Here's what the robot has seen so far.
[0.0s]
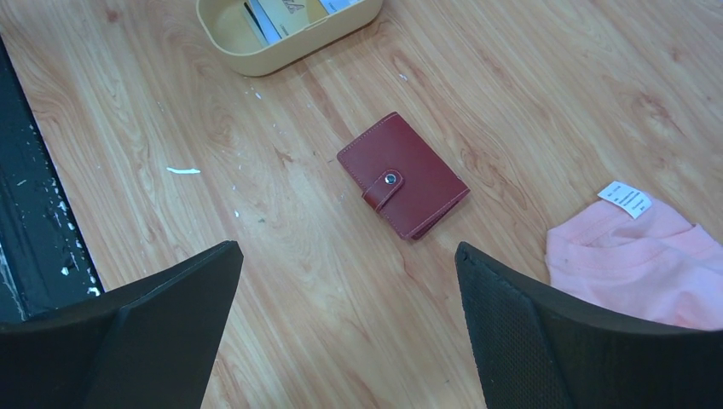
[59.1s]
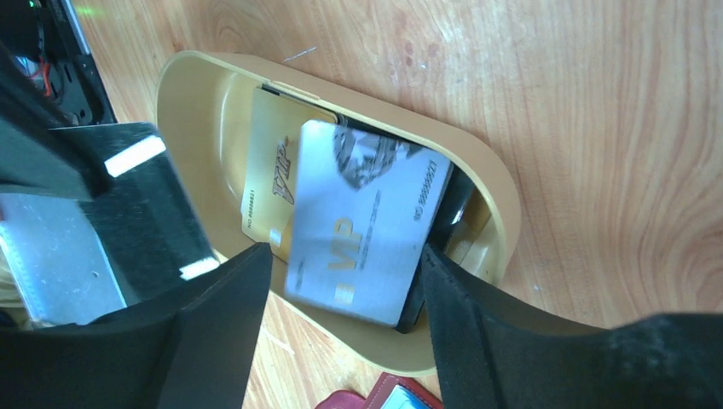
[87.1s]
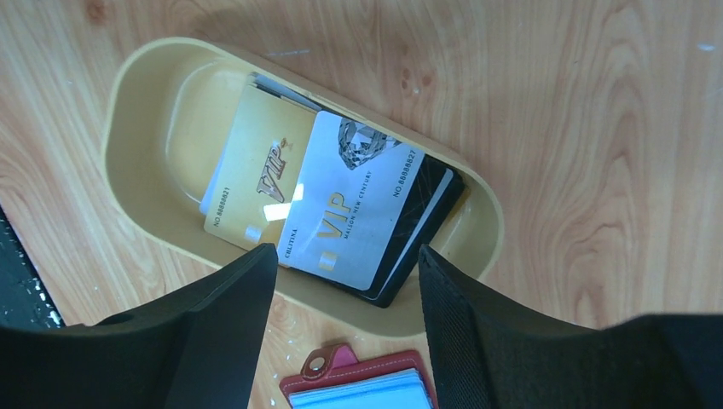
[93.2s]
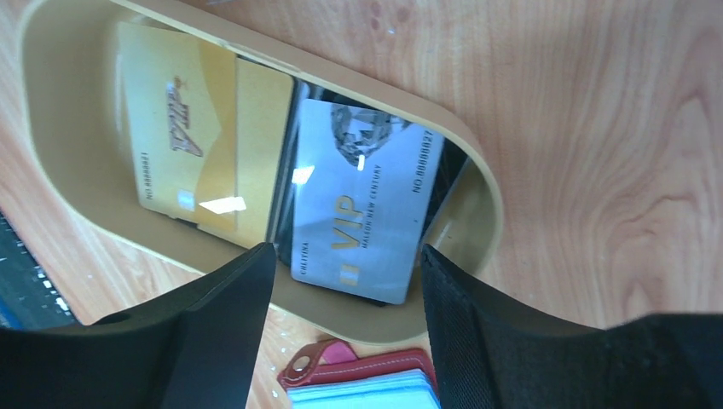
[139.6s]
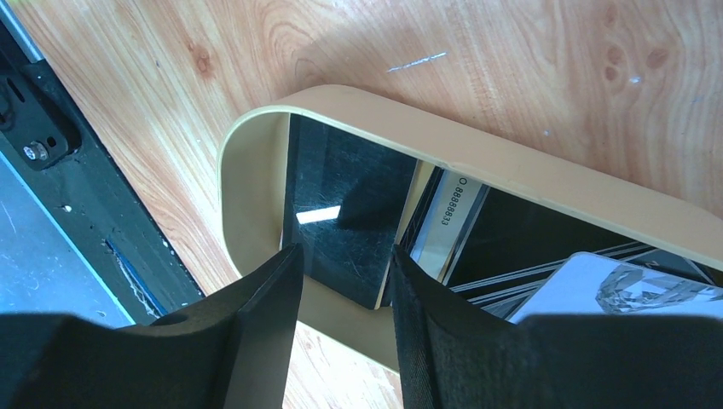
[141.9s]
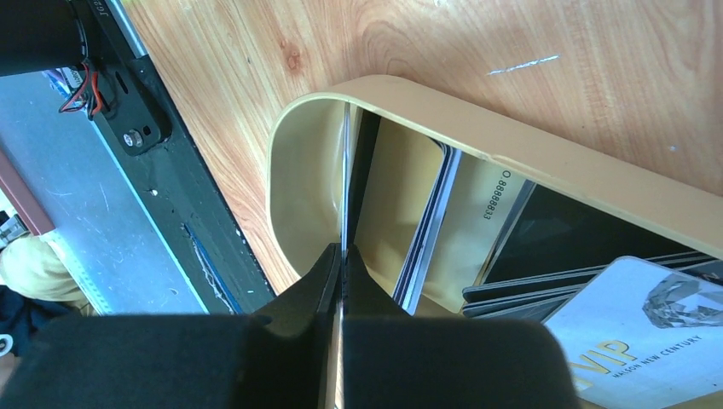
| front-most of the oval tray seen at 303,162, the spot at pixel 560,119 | spot at pixel 560,119 |
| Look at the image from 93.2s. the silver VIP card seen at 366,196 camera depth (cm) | 14.7 |
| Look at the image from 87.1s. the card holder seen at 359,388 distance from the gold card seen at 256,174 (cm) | 16.1 |
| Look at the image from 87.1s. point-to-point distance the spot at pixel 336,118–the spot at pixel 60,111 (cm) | 16.9 |
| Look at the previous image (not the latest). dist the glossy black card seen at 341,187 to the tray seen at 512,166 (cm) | 6.6 |
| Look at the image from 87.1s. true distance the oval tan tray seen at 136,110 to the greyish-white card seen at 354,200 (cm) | 11.3 |
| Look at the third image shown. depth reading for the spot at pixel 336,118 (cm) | 17.1 |
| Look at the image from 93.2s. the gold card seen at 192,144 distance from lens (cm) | 16.1 |
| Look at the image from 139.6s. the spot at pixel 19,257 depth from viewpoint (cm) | 38.6 |
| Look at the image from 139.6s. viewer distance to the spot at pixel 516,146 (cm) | 12.8 |
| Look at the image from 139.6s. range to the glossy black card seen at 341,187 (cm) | 15.0 |
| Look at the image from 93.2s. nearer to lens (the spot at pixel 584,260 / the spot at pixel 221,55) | spot at pixel 221,55 |
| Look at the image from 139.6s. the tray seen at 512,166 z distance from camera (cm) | 11.3 |
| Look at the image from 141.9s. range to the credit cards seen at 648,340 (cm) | 10.9 |
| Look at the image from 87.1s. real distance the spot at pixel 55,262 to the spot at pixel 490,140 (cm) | 29.2 |
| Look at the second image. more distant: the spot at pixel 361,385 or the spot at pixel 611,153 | spot at pixel 361,385 |
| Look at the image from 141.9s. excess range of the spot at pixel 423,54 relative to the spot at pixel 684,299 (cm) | 4.9 |
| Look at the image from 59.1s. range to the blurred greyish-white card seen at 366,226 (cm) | 15.1 |
